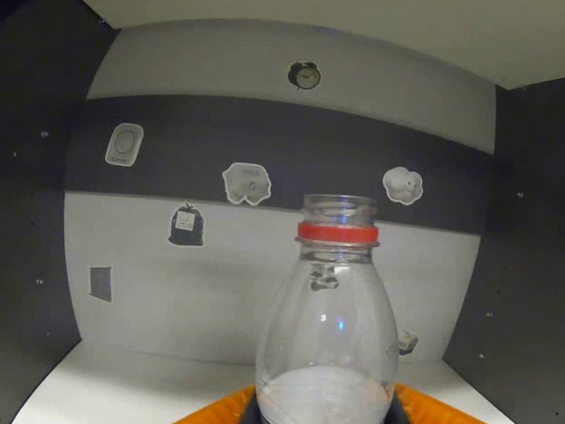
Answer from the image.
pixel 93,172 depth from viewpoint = 0.26 m
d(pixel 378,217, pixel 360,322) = 0.22 m
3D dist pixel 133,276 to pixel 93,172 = 0.13 m
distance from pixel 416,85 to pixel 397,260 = 0.23 m
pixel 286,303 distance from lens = 0.10 m
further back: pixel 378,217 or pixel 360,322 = pixel 378,217
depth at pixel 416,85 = 0.27 m
